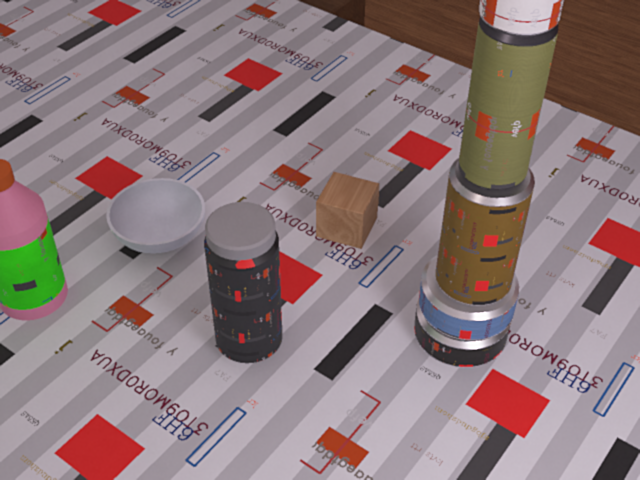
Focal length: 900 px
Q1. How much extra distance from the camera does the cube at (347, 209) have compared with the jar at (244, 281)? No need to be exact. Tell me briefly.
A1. The cube at (347, 209) sits 6 inches further back.

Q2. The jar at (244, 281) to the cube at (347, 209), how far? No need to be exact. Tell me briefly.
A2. That's roughly 7 inches.

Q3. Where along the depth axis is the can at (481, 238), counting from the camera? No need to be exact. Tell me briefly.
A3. Close to 28 inches.

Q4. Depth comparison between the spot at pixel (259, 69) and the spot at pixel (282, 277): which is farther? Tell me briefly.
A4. It would be the spot at pixel (259, 69).

